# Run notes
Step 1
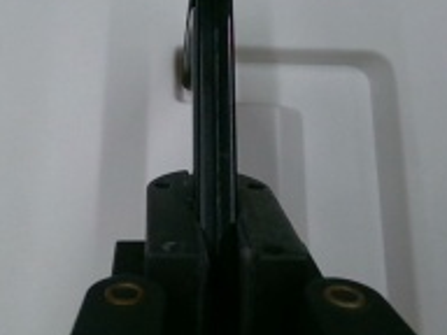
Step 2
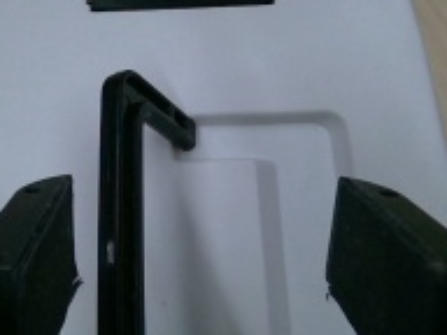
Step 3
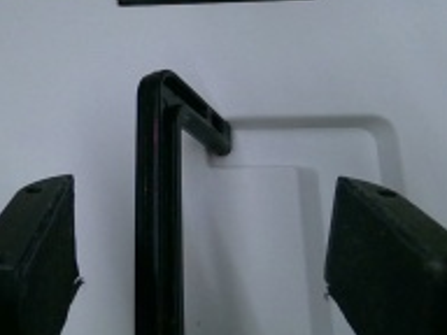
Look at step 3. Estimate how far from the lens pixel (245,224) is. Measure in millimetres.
about 156 mm

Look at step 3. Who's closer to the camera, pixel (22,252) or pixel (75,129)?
pixel (22,252)

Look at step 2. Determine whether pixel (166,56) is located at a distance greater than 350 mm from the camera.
no

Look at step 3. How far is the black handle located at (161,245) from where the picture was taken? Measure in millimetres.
about 89 mm

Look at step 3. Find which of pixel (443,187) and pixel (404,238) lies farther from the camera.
pixel (443,187)

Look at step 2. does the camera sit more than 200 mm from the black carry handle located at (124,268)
no

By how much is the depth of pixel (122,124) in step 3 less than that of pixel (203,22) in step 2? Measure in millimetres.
26 mm

